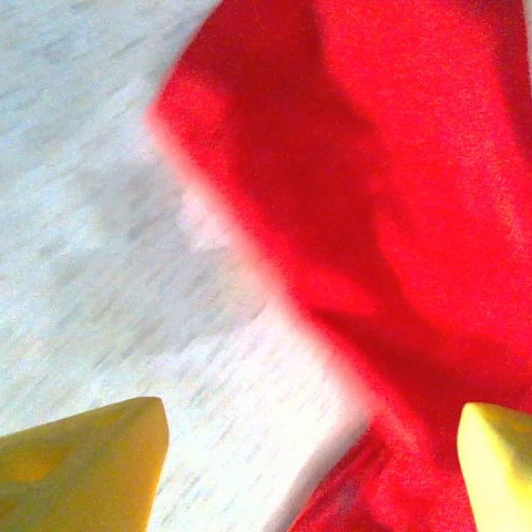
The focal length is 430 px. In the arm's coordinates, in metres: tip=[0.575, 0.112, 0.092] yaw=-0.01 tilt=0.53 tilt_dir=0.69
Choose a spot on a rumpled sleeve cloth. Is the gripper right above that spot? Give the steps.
Rumpled sleeve cloth: pixel (417, 222)
Going straight down, the gripper lands at: (231, 330)
Error right in the image ≈ 0.078 m
Error up in the image ≈ 0.040 m
Image right, in the arm's axes = (cos(yaw), sin(yaw)) = (cos(-0.01), sin(-0.01)) = (1.000, -0.010)
Image up, in the arm's axes = (-sin(yaw), cos(yaw)) = (0.010, 1.000)
Move = error right * image right + error up * image up = 0.078 * (1.000, -0.010) + 0.040 * (0.010, 1.000) = (0.078, 0.039) m
New position = tip + move = (0.575, 0.112) + (0.078, 0.039) = (0.653, 0.151) m
Distance to move = sqrt(0.078^2 + 0.039^2) = 0.087 m
Lined up (within 0.02 m)? 0.087 >= 0.02, so no
